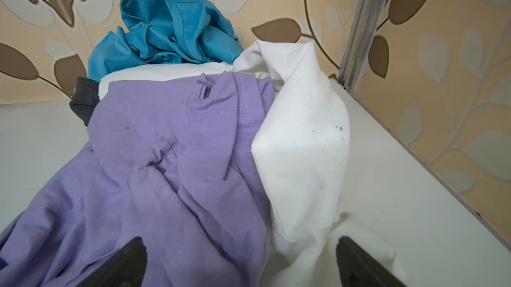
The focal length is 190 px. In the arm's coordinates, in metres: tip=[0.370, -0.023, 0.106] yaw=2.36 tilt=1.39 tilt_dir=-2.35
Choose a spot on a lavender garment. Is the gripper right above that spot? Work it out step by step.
Lavender garment: at (161, 179)
Where the gripper would land: (239, 282)
Gap right in the image ≈ -0.061 m
Gap up in the image ≈ 0.060 m
Image right, in the arm's axes = (cos(yaw), sin(yaw)) = (cos(2.36), sin(2.36)) = (-0.710, 0.704)
Image up, in the arm's axes = (-sin(yaw), cos(yaw)) = (-0.704, -0.710)
Move = gap right * image right + gap up * image up = -0.061 * (-0.710, 0.704) + 0.060 * (-0.704, -0.710) = (0.001, -0.086) m
New position = tip + move = (0.370, -0.023) + (0.001, -0.086) = (0.371, -0.109) m
Distance to move = sqrt(0.001^2 + (-0.086)^2) = 0.086 m
Lined up (within 0.02 m)? 0.086 >= 0.02, so no
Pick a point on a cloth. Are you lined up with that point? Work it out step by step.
Cloth: at (84, 100)
Where the gripper would land: (239, 282)
Gap right in the image ≈ -0.209 m
Gap up in the image ≈ 0.197 m
Image right, in the arm's axes = (cos(yaw), sin(yaw)) = (cos(2.36), sin(2.36)) = (-0.710, 0.704)
Image up, in the arm's axes = (-sin(yaw), cos(yaw)) = (-0.704, -0.710)
Move = gap right * image right + gap up * image up = -0.209 * (-0.710, 0.704) + 0.197 * (-0.704, -0.710) = (0.010, -0.287) m
New position = tip + move = (0.370, -0.023) + (0.010, -0.287) = (0.380, -0.310) m
Distance to move = sqrt(0.010^2 + (-0.287)^2) = 0.287 m
Lined up (within 0.02 m)? 0.287 >= 0.02, so no
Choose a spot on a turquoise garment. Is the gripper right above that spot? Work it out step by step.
Turquoise garment: at (180, 30)
Where the gripper would land: (239, 282)
Gap right in the image ≈ -0.081 m
Gap up in the image ≈ 0.276 m
Image right, in the arm's axes = (cos(yaw), sin(yaw)) = (cos(2.36), sin(2.36)) = (-0.710, 0.704)
Image up, in the arm's axes = (-sin(yaw), cos(yaw)) = (-0.704, -0.710)
Move = gap right * image right + gap up * image up = -0.081 * (-0.710, 0.704) + 0.276 * (-0.704, -0.710) = (-0.137, -0.253) m
New position = tip + move = (0.370, -0.023) + (-0.137, -0.253) = (0.233, -0.276) m
Distance to move = sqrt((-0.137)^2 + (-0.253)^2) = 0.288 m
Lined up (within 0.02 m)? 0.288 >= 0.02, so no
